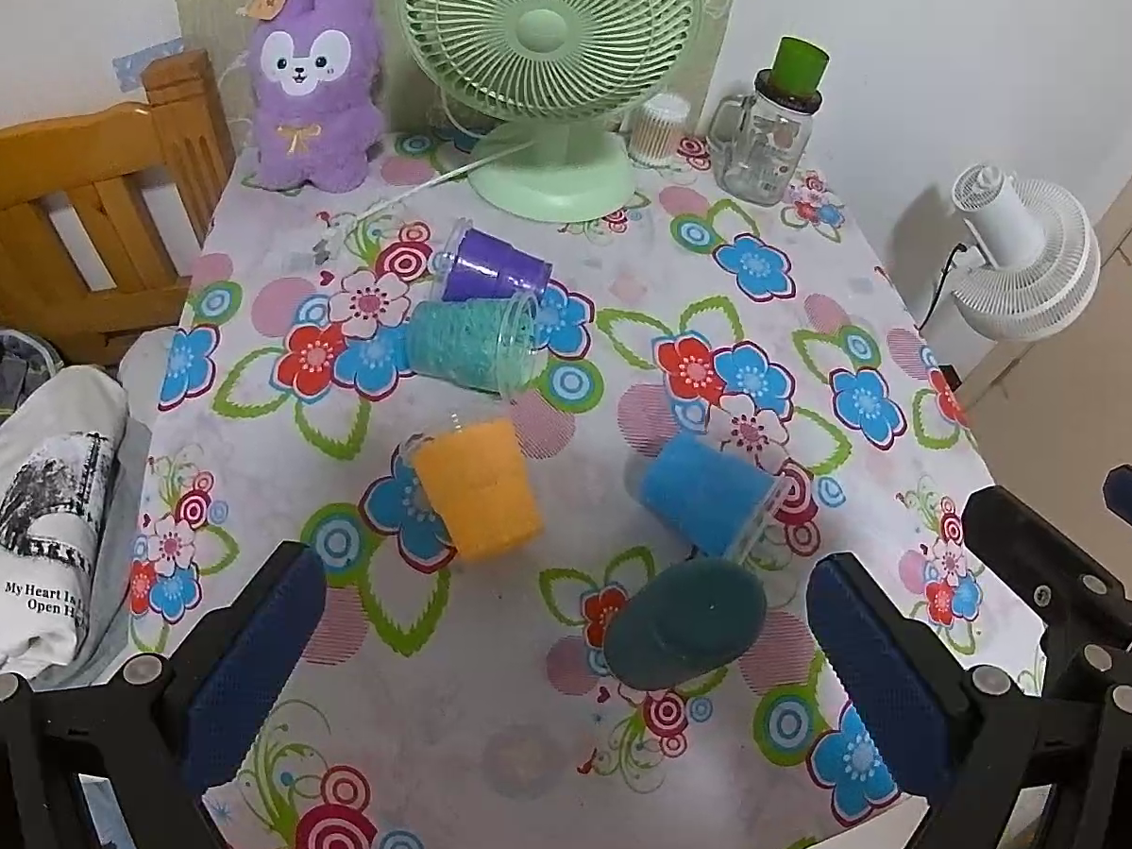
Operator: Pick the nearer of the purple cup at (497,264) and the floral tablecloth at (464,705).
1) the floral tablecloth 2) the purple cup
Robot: 1
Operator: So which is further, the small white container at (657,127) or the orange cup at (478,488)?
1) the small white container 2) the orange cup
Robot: 1
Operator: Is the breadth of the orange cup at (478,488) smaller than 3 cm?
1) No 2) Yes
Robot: 1
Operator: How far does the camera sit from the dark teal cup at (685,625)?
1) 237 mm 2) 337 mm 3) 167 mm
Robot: 1
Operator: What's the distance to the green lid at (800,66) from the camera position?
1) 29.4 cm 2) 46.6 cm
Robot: 2
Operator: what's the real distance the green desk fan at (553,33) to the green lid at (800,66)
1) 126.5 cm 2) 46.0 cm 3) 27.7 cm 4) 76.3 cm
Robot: 3
